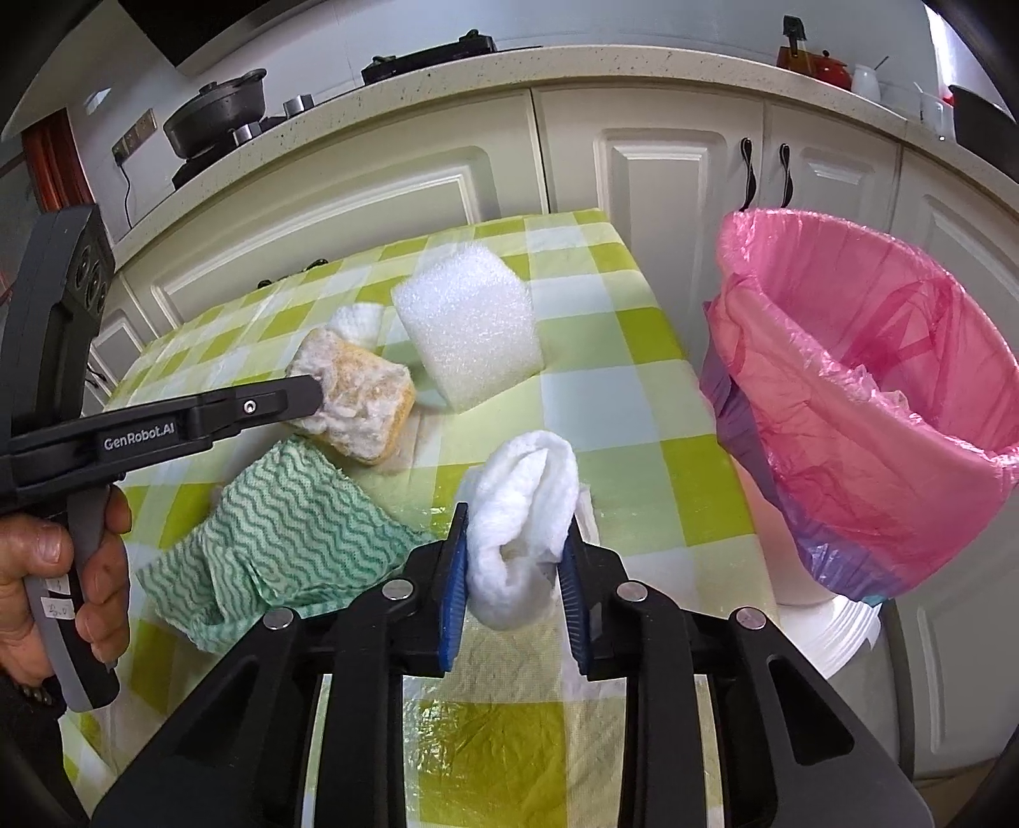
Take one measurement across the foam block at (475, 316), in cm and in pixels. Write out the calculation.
Real size ≈ 6.5 cm
Opposite edges: (415, 347), (529, 289)
Size in the image = √((529 - 415)² + (347 - 289)²) = 128 px
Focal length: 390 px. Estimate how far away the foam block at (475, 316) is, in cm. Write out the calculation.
Depth = focal length × real size / size in the image = 390 × 6.5 / 128 = 19.8 cm
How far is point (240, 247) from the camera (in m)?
0.428
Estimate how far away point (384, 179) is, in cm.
39.2
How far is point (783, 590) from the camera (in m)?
0.140
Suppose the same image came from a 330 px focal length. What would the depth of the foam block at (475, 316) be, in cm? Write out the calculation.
Depth = focal length × real size / size in the image = 330 × 6.5 / 128 = 16.8 cm
